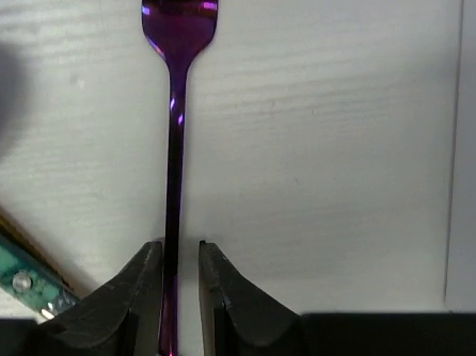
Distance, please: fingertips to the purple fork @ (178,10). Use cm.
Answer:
8.0 cm.
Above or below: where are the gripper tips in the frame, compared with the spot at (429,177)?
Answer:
Below.
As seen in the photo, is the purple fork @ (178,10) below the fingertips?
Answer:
No.
